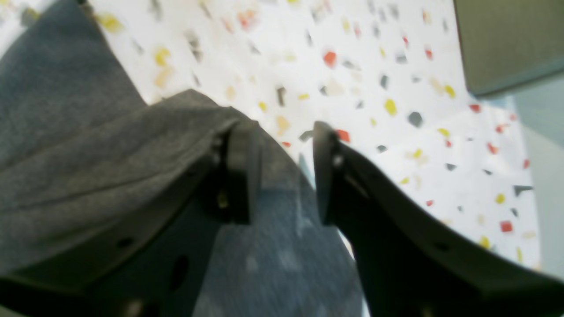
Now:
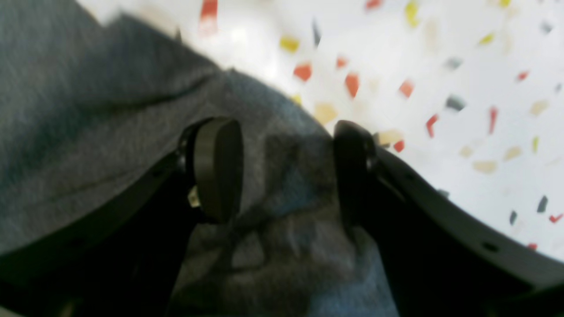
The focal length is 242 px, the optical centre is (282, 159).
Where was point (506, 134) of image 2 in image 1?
hidden
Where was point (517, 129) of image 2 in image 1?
hidden
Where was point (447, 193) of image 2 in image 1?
hidden
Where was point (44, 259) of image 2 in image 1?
on the gripper
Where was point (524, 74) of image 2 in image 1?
[429, 202]
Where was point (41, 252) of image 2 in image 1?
on the gripper
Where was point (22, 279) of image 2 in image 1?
on the gripper
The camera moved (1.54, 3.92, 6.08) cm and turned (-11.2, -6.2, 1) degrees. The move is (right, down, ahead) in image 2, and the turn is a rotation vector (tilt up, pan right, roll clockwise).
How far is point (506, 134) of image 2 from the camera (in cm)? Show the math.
Same point in image 1: hidden, so can't triangulate
Depth by eye ~ 12.4 cm
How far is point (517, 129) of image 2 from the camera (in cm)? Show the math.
Same point in image 1: hidden, so can't triangulate
Depth by eye ~ 12.4 cm
